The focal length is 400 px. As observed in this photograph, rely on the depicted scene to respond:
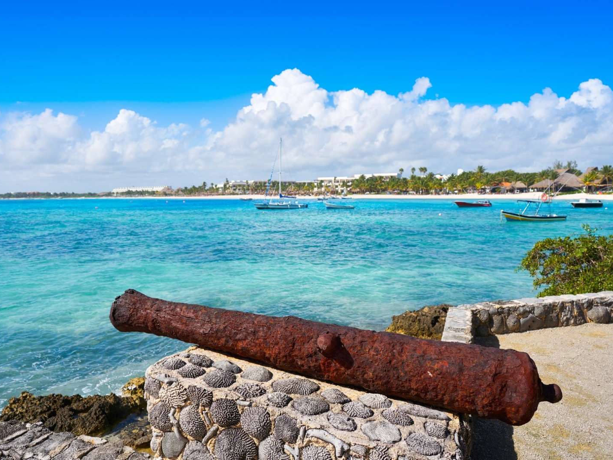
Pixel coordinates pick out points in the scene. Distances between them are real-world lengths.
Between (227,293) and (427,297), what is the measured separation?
21.6 feet

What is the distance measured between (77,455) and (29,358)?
19.2 ft

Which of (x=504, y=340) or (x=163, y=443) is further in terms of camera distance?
(x=504, y=340)

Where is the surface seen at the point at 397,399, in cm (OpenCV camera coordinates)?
(69, 130, 310)

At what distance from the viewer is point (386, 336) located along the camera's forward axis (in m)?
3.03

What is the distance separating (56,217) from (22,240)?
39.5 metres

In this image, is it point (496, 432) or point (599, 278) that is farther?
point (599, 278)

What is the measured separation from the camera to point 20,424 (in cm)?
425

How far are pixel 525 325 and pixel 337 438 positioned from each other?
216 inches

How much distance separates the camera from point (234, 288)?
14551 mm

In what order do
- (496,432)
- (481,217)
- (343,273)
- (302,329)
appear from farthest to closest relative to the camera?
(481,217) → (343,273) → (496,432) → (302,329)

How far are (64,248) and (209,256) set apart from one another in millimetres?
11471

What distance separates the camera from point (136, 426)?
5107mm

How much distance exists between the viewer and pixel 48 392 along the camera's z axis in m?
6.77

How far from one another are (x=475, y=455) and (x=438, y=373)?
5.15 ft

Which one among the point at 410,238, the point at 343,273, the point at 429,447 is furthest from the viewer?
the point at 410,238

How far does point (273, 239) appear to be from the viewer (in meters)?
32.8

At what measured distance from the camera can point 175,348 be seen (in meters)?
8.65

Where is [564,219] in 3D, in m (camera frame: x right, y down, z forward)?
(28.35, -1.12, 45.20)

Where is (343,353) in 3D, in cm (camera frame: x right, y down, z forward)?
(28, 93, 305)

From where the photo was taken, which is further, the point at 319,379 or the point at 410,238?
the point at 410,238

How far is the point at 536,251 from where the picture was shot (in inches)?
405

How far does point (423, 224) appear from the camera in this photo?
1751 inches
